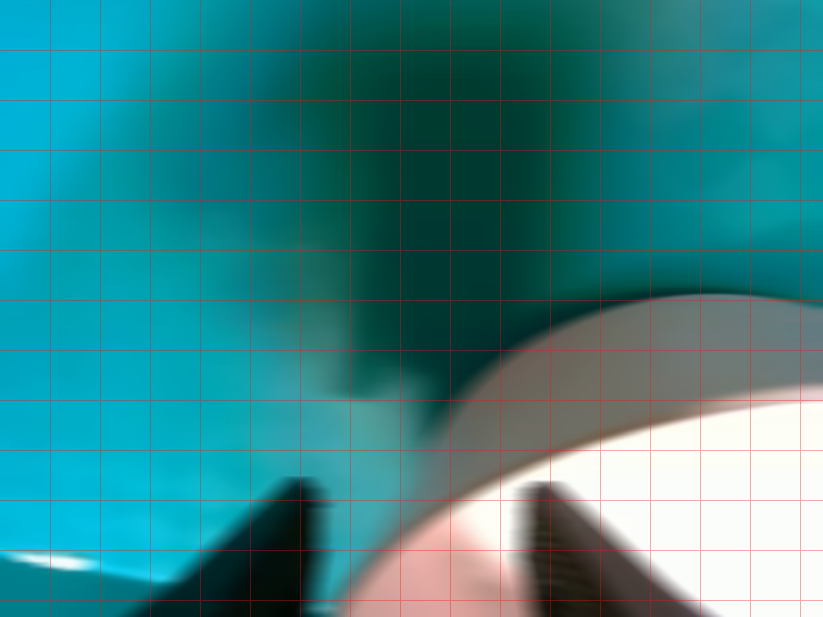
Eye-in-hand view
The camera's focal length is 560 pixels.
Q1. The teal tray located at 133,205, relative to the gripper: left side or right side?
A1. left

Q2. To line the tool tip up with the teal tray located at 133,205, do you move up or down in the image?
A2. up

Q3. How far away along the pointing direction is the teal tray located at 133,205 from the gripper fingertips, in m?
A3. 0.030

